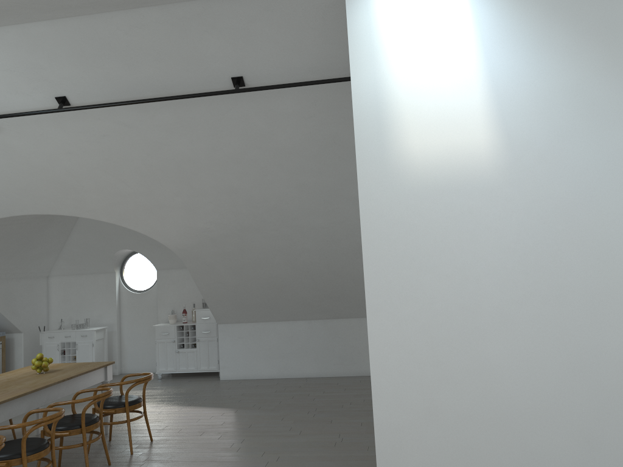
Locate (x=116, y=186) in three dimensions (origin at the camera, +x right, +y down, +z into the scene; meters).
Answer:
(-2.38, -0.37, 6.57)

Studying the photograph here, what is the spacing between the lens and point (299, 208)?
6724 mm

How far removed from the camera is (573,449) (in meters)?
3.33

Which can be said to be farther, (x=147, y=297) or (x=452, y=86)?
(x=147, y=297)

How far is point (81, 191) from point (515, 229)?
17.2ft

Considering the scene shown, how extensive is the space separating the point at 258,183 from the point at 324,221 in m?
1.03

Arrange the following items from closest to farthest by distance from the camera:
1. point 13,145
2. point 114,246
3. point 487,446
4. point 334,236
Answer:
point 487,446 → point 13,145 → point 334,236 → point 114,246

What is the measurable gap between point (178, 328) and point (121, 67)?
5.32m

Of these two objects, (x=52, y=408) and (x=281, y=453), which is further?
(x=281, y=453)

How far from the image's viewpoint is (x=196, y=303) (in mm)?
9791

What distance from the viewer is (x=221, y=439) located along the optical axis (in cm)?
567

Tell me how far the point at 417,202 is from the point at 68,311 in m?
8.61

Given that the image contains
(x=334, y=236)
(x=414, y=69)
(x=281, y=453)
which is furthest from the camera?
(x=334, y=236)

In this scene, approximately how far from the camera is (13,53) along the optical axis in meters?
5.22

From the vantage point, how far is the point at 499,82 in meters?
3.59

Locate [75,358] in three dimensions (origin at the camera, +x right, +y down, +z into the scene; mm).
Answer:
(-4105, 2459, 9390)

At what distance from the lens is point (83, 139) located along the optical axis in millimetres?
6019

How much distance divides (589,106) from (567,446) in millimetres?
2154

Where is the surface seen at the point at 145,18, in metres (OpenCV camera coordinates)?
(-1.51, -1.80, 4.89)

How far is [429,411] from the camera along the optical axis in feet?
11.4

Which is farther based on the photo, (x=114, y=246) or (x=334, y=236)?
(x=114, y=246)

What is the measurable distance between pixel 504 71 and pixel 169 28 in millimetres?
3022

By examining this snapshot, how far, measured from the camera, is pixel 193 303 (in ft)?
32.1
